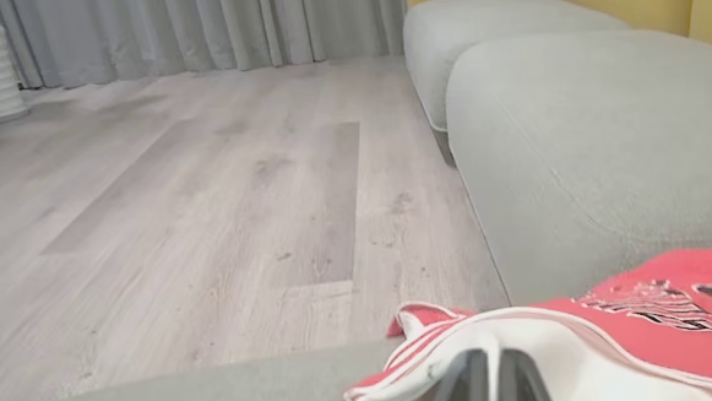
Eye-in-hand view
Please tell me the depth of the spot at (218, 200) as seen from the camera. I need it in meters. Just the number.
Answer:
1.73
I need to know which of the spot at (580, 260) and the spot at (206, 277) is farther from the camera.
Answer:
spot at (206, 277)
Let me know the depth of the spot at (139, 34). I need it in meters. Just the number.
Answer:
3.58
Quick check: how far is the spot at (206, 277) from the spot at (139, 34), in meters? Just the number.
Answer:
2.60
